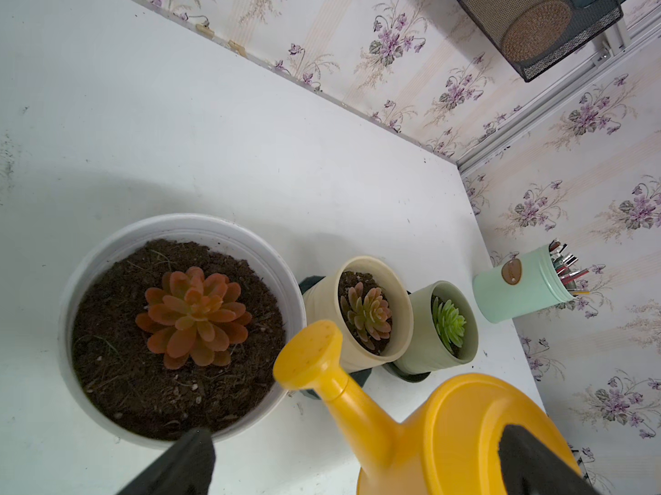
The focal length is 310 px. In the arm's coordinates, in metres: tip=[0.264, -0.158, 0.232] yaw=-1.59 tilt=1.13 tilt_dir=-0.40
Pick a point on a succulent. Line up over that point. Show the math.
Succulent: pixel (196, 319)
Going straight down, the gripper lands at: (186, 452)
Gap right in the image ≈ -0.036 m, ignoring height (the point only appears right of the landing spot because of the viewpoint)
Gap up in the image ≈ 0.062 m
Image right, in the arm's axes = (cos(yaw), sin(yaw)) = (cos(-1.59), sin(-1.59)) = (-0.019, -1.000)
Image up, in the arm's axes = (-sin(yaw), cos(yaw)) = (1.000, -0.019)
Move = gap right · image right + gap up · image up = -0.036 · (-0.019, -1.000) + 0.062 · (1.000, -0.019) = (0.063, 0.035) m
Goal = tip + move = (0.264, -0.158) + (0.063, 0.035) = (0.327, -0.123) m
Length of the move = √(0.063² + 0.035²) = 0.072 m
Already lined up (within 0.02 m)? 0.072 ≥ 0.02, so no
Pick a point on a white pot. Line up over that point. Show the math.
White pot: pixel (211, 231)
Going straight down, the gripper lands at: (186, 452)
Gap right in the image ≈ -0.039 m, ignoring height (the point only appears right of the landing spot because of the viewpoint)
Gap up in the image ≈ 0.126 m
Image right, in the arm's axes = (cos(yaw), sin(yaw)) = (cos(-1.59), sin(-1.59)) = (-0.019, -1.000)
Image up, in the arm's axes = (-sin(yaw), cos(yaw)) = (1.000, -0.019)
Move = gap right · image right + gap up · image up = -0.039 · (-0.019, -1.000) + 0.126 · (1.000, -0.019) = (0.127, 0.037) m
Goal = tip + move = (0.264, -0.158) + (0.127, 0.037) = (0.391, -0.121) m
Length of the move = √(0.127² + 0.037²) = 0.132 m
Already lined up (within 0.02 m)? 0.132 ≥ 0.02, so no
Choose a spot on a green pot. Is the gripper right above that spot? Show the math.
Green pot: pixel (426, 356)
Going straight down, the gripper lands at: (186, 452)
Gap right in the image ≈ 0.228 m
Gap up in the image ≈ 0.096 m
Image right, in the arm's axes = (cos(yaw), sin(yaw)) = (cos(-1.59), sin(-1.59)) = (-0.019, -1.000)
Image up, in the arm's axes = (-sin(yaw), cos(yaw)) = (1.000, -0.019)
Move = gap right · image right + gap up · image up = 0.228 · (-0.019, -1.000) + 0.096 · (1.000, -0.019) = (0.092, -0.230) m
Goal = tip + move = (0.264, -0.158) + (0.092, -0.230) = (0.356, -0.388) m
Length of the move = √(0.092² + (-0.230)²) = 0.248 m
Lined up (within 0.02 m)? 0.248 ≥ 0.02, so no
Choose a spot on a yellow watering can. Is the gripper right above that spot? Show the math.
Yellow watering can: pixel (432, 491)
Going straight down, the gripper lands at: (186, 452)
Gap right in the image ≈ 0.064 m
Gap up in the image ≈ -0.016 m
Image right, in the arm's axes = (cos(yaw), sin(yaw)) = (cos(-1.59), sin(-1.59)) = (-0.019, -1.000)
Image up, in the arm's axes = (-sin(yaw), cos(yaw)) = (1.000, -0.019)
Move = gap right · image right + gap up · image up = 0.064 · (-0.019, -1.000) + (-0.016) · (1.000, -0.019) = (-0.017, -0.064) m
Goal = tip + move = (0.264, -0.158) + (-0.017, -0.064) = (0.247, -0.222) m
Length of the move = √((-0.017)² + (-0.064)²) = 0.066 m
Lined up (within 0.02 m)? 0.066 ≥ 0.02, so no
